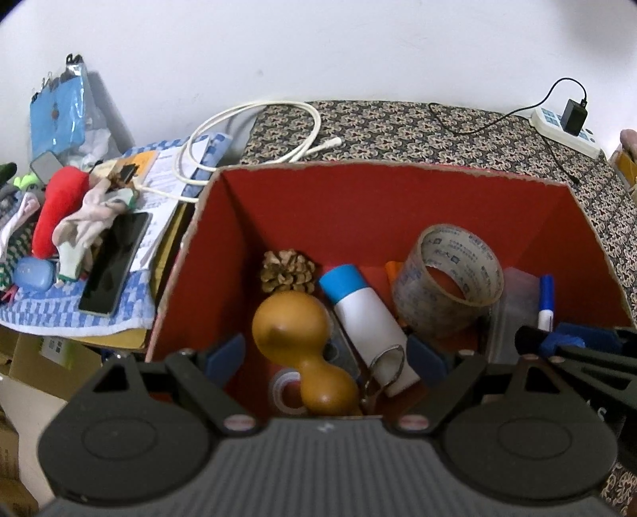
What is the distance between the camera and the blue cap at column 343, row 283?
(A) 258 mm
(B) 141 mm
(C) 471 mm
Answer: (A)
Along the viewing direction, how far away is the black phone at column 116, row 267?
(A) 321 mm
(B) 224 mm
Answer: (A)
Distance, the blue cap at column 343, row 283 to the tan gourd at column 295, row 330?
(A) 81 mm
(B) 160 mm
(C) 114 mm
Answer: (A)
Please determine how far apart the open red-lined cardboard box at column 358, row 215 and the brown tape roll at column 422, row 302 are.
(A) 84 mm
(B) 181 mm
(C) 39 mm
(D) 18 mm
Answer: (A)
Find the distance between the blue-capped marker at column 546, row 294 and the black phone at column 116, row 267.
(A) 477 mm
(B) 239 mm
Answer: (A)
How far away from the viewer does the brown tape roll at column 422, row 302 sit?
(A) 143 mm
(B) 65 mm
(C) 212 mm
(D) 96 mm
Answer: (C)
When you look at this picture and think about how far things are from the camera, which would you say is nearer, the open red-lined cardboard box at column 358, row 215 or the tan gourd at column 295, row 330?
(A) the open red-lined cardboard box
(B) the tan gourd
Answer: (B)
